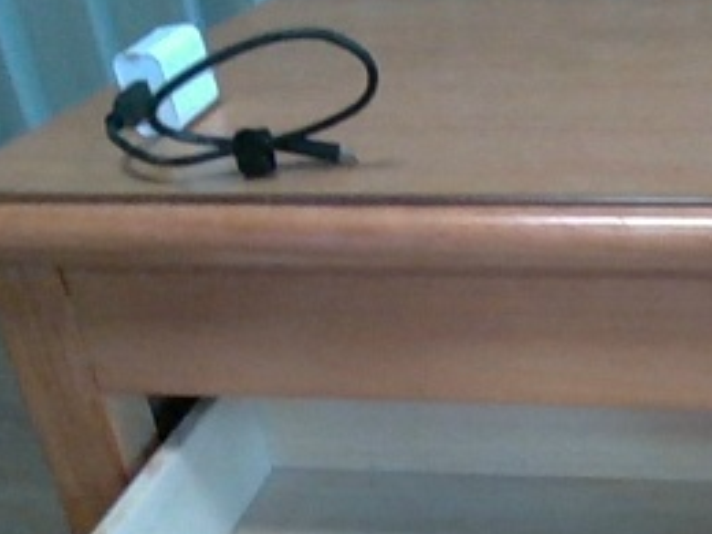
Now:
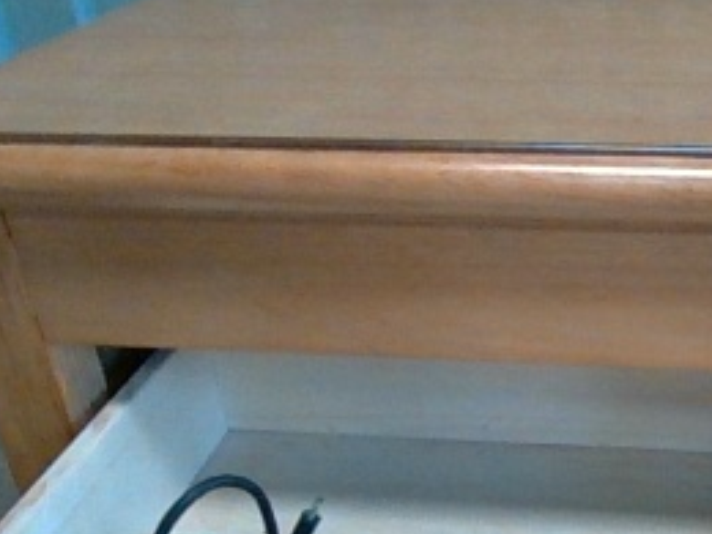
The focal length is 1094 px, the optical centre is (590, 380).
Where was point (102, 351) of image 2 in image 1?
[153, 399]
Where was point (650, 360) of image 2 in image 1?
[692, 401]
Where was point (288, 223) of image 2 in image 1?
[338, 275]
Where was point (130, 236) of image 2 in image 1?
[183, 290]
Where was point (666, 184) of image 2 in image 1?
[708, 234]
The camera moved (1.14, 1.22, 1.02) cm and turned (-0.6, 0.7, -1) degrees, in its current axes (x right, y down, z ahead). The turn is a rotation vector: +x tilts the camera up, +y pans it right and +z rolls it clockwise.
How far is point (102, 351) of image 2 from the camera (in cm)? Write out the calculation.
Match in image 1: (153, 399)
Lens distortion: small
Without the rotation = (153, 399) rotated by (0.6, -0.7, 1) degrees = (137, 380)
Parallax in x = 137 - 102 = 35 px
Pixels from centre = 137 - 590 = -453 px
Depth = (focal length · move right - pixels from centre · move ahead) / parallax = (1094 · 1.14 - (-453) · 1.02) / 35 = (1247.16 - (-462.06)) / 35 = 1709.22 / 35 = 48.8 cm
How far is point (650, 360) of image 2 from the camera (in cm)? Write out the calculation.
Match in image 1: (692, 401)
Lens distortion: small
Without the rotation = (692, 401) rotated by (0.6, -0.7, 1) degrees = (678, 391)
Parallax in y = 391 - 360 = 31 px
Pixels from centre = 391 - 380 = 11 px
Depth = (focal length · move down - pixels from centre · move ahead) / parallax = (1094 · 1.22 - 11 · 1.02) / 31 = (1334.68 - 11.22) / 31 = 1323.46 / 31 = 42.7 cm
